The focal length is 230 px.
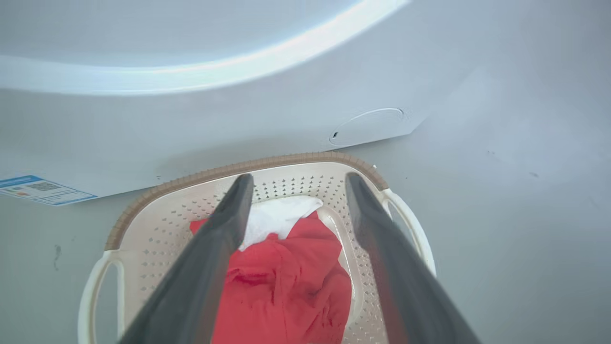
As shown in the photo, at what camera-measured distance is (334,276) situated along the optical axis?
31.1cm

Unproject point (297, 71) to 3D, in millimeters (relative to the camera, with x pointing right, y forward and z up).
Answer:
(-6, 211, 84)

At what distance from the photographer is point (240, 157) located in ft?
1.113

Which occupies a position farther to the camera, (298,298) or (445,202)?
(445,202)

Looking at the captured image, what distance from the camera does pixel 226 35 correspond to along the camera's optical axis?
18.2cm

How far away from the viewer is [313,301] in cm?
27.9

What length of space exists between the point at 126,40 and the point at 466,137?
1.833ft

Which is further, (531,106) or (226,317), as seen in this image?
(531,106)

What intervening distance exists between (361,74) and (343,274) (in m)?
0.255

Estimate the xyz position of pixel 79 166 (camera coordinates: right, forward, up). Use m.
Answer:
(-0.264, 0.270, -0.002)

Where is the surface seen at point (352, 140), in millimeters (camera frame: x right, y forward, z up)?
(76, 372, 40)

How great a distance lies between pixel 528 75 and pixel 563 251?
0.429 m

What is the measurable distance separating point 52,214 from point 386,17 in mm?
543

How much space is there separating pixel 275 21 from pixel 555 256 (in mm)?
572

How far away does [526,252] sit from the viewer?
1.281 feet

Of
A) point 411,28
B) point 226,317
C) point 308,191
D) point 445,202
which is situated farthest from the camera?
point 445,202

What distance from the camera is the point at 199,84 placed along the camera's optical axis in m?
0.203

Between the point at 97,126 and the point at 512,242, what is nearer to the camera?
the point at 97,126

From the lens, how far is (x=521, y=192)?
435mm

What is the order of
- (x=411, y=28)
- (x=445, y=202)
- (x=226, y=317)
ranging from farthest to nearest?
(x=445, y=202) → (x=226, y=317) → (x=411, y=28)

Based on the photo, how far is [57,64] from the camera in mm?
164

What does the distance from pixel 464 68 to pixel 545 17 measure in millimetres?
788

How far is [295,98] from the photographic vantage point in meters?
0.244
